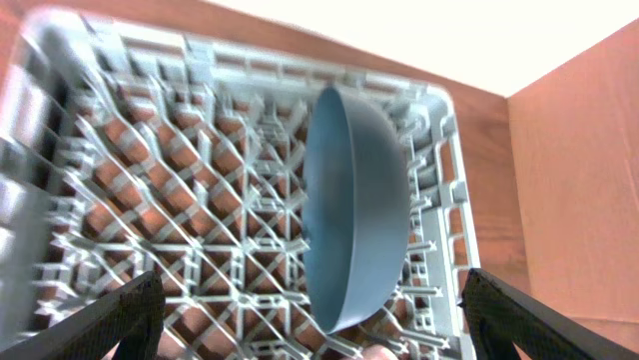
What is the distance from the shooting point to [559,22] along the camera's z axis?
1.598ft

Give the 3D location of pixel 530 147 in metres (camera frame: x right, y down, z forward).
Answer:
(0.389, -0.056, 0.584)

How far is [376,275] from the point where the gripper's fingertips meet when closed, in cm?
11.0

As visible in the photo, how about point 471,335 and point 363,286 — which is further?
point 363,286

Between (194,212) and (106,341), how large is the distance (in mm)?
336

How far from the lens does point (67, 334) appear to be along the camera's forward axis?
0.060m

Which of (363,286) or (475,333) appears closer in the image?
(475,333)

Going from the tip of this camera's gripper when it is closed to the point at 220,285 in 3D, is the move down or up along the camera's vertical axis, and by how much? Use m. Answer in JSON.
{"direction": "down", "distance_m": 0.087}

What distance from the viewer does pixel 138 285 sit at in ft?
0.258

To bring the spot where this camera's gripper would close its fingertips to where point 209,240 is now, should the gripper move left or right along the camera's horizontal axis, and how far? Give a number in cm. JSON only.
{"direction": "left", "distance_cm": 12.5}

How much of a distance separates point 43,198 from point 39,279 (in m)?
0.079

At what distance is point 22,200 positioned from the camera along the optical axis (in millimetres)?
291

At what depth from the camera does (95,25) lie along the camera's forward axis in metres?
0.324

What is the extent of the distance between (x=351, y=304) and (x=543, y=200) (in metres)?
0.501

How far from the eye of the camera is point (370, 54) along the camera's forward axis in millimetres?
564

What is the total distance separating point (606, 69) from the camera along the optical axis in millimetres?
491

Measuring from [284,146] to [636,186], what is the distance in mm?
472

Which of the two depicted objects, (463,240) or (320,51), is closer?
(463,240)

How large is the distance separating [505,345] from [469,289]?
19 millimetres

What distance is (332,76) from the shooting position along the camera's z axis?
0.417 m

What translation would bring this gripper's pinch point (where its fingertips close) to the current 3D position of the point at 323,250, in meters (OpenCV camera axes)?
(0.008, 0.037, 0.230)

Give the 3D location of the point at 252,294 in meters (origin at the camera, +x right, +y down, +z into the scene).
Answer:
(-0.074, 0.133, 0.372)

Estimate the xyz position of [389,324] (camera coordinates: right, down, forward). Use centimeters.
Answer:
(9.5, 18.8, 41.6)

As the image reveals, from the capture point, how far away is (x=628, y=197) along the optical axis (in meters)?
0.433

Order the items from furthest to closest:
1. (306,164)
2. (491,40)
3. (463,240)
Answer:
1. (491,40)
2. (463,240)
3. (306,164)

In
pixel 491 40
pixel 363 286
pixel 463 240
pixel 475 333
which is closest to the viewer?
pixel 475 333

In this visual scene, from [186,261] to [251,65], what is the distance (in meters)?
0.240
